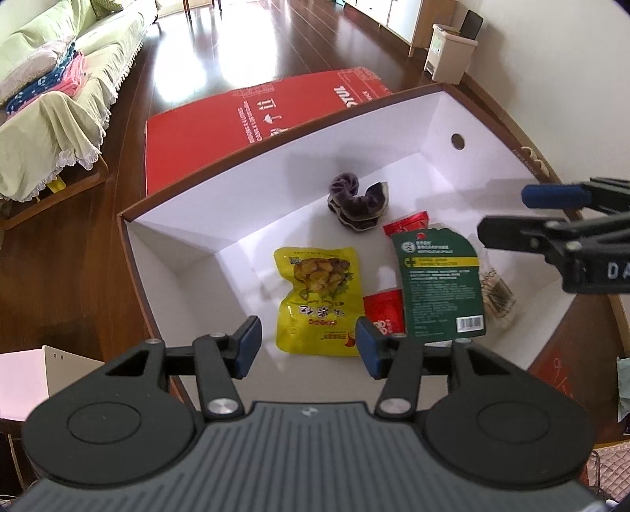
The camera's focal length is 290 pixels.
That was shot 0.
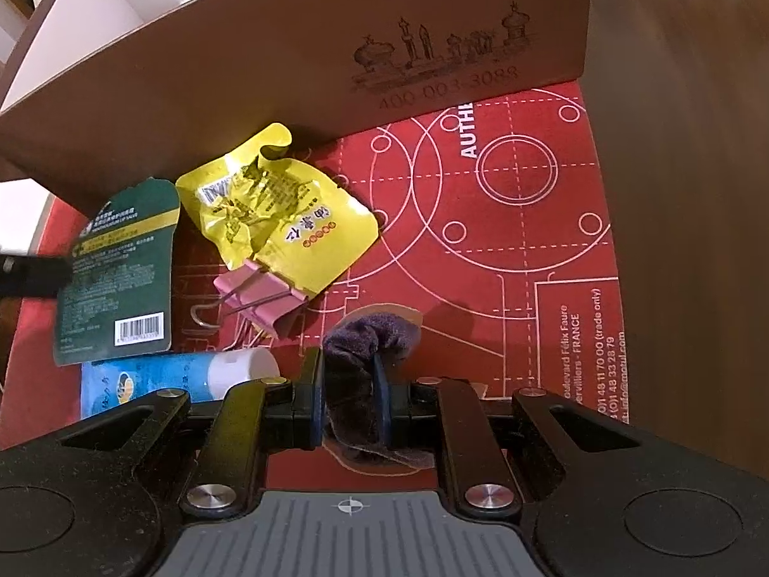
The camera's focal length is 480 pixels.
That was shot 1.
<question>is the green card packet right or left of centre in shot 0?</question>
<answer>Right.</answer>
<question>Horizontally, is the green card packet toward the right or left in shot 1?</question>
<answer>Left.</answer>
